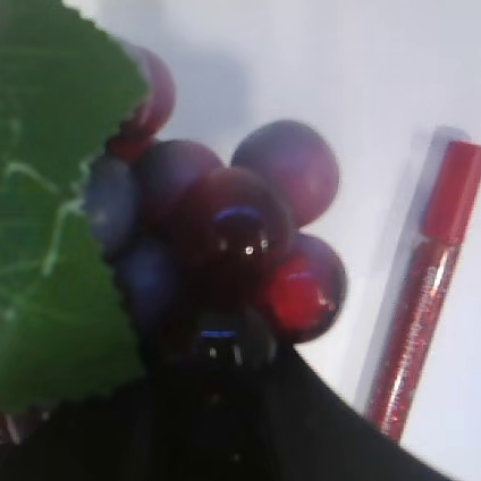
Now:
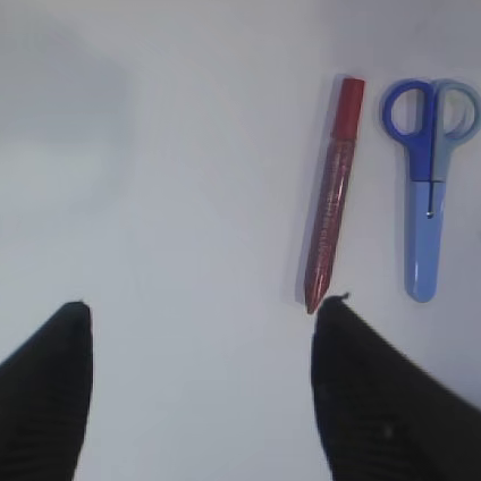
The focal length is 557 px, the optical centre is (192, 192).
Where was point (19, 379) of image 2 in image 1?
on the gripper
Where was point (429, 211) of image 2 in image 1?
out of view
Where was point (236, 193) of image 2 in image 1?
hidden
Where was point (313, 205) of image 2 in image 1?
[380, 329]
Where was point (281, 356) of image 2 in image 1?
out of view
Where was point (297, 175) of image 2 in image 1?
[359, 284]
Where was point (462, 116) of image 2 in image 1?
out of view
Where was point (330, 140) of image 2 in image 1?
[418, 235]
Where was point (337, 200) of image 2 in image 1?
[423, 334]
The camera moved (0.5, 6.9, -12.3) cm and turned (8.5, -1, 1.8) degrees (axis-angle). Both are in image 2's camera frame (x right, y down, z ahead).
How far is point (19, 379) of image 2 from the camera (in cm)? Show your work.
Same point in image 1: it moves with the camera, so can't triangulate
Depth ≈ 8.6 cm
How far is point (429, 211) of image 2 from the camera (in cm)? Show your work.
Same point in image 1: out of view, so can't triangulate
Depth ≈ 31.1 cm
